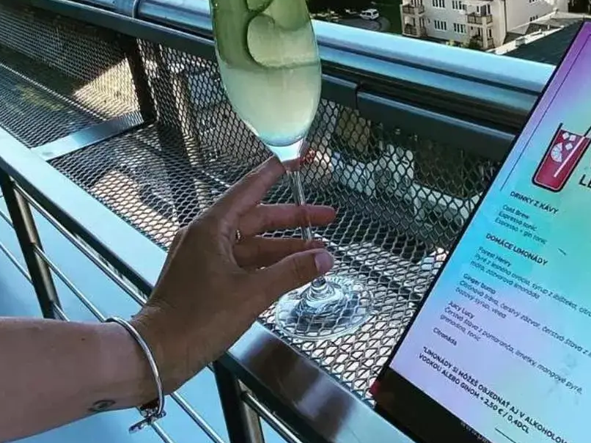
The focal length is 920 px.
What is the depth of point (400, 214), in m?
0.549
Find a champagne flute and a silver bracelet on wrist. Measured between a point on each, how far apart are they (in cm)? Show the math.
Champagne flute: at (273, 79), depth ≈ 50.9 cm
Silver bracelet on wrist: at (158, 379), depth ≈ 50.7 cm
Gap in the image plane ≈ 17.7 cm
Depth gap = 50.9 − 50.7 = 0.2 cm
Straight-line distance = √(gap in the image plane² + depth gap²) = √(17.7² + 0.2²) = 17.7 cm
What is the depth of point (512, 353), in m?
0.393
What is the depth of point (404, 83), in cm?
50.6
